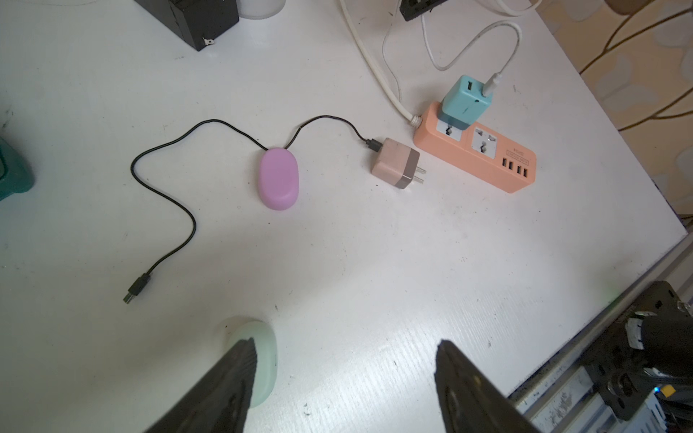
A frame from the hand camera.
- the orange power strip seen at (484, 161) further from lens than the pale green case seen at (264, 360)
Return a boolean.
- True
- what is distance between the beige adapter seen at (395, 162) and the pale green case seen at (264, 360)
A rough figure will do.
- About 9 inches
- If I'm looking through this camera, how far away is the beige adapter seen at (395, 162)? A rough figure will do.
- About 11 inches
- How do the point at (121, 57) and the point at (122, 417) compare, which is closer to the camera?
- The point at (122, 417)
- Camera distance of the pink case seen at (278, 182)? A rough figure will do.
- About 9 inches
- farther from camera: the point at (576, 212) or the point at (453, 143)?
- The point at (576, 212)
